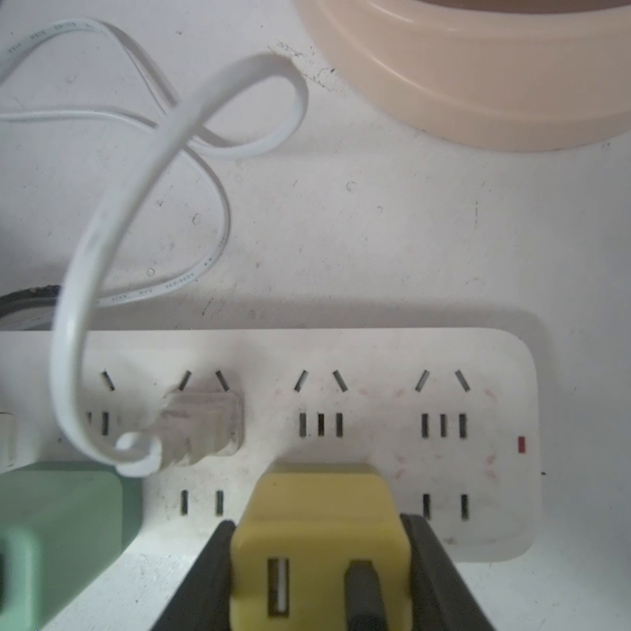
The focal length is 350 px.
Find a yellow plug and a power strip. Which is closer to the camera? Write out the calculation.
Yellow plug: pixel (321, 520), depth ≈ 8.5 cm
Power strip: pixel (416, 401), depth ≈ 12.6 cm
Compare the depths: 8.5 < 12.6
Closer: yellow plug
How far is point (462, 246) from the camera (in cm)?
15.1
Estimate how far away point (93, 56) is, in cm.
17.0
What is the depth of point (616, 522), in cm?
14.2
